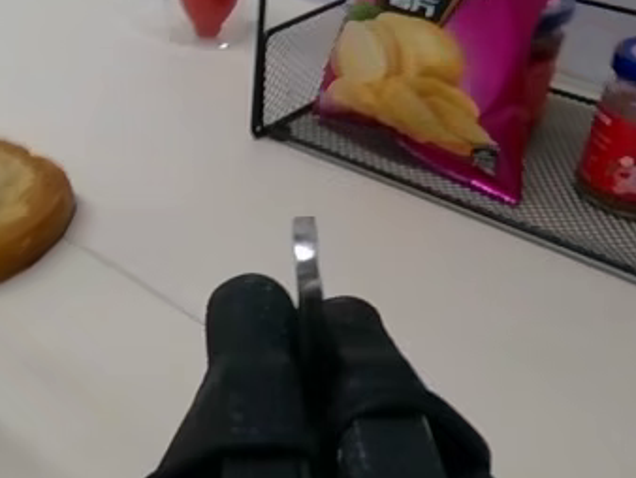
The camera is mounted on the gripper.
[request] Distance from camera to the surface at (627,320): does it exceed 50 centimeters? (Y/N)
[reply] N
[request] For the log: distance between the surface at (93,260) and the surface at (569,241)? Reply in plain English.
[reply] Taking depth into account, the surface at (93,260) and the surface at (569,241) are 24.0 centimeters apart.
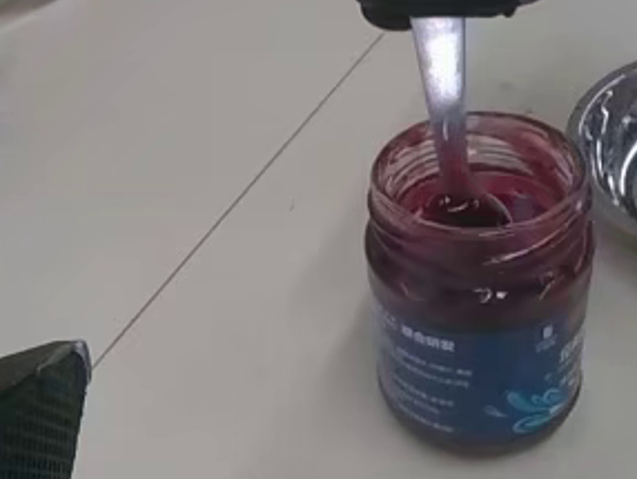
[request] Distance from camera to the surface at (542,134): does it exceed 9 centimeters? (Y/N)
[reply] Y
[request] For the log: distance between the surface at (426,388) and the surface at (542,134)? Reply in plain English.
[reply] Taking depth into account, the surface at (426,388) and the surface at (542,134) are 7.1 centimeters apart.
